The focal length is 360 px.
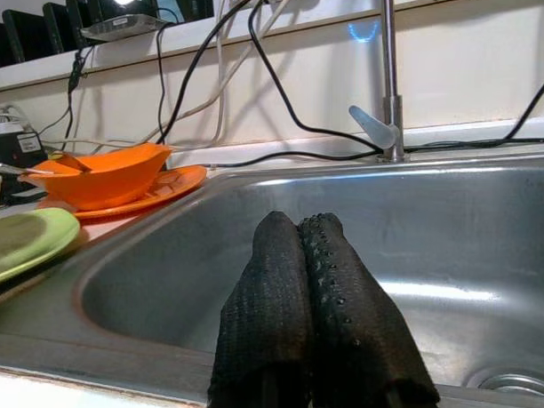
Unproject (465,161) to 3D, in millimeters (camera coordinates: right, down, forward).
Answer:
(244, -54, 445)

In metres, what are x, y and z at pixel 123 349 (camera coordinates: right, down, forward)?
(-0.073, 0.072, 0.175)

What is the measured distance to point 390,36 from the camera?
1.450 feet

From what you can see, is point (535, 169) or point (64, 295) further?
point (535, 169)

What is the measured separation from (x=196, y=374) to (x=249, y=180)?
0.393 meters

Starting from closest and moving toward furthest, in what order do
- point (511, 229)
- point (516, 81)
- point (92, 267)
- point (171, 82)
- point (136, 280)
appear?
point (92, 267) → point (136, 280) → point (511, 229) → point (516, 81) → point (171, 82)

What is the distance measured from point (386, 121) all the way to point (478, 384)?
12.82 inches

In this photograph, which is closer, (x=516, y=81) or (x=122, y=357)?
(x=122, y=357)

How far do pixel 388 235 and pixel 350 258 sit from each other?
0.435 metres

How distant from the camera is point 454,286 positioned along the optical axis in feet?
1.518

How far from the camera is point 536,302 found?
0.404m

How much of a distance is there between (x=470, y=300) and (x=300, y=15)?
1.463 feet

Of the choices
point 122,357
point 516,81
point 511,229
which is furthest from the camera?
point 516,81

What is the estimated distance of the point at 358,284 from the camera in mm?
65

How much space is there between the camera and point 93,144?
0.729 m

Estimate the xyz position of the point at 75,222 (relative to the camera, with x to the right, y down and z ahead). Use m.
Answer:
(-0.200, 0.019, 0.362)

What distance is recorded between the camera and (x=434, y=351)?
412mm

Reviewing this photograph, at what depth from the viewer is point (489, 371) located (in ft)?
1.221

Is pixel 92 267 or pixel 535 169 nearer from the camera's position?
pixel 92 267

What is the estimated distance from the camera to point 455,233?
0.451 metres

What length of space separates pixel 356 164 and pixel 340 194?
7.6 centimetres

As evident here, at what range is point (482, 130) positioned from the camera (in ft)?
1.631

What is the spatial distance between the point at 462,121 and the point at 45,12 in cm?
81.7
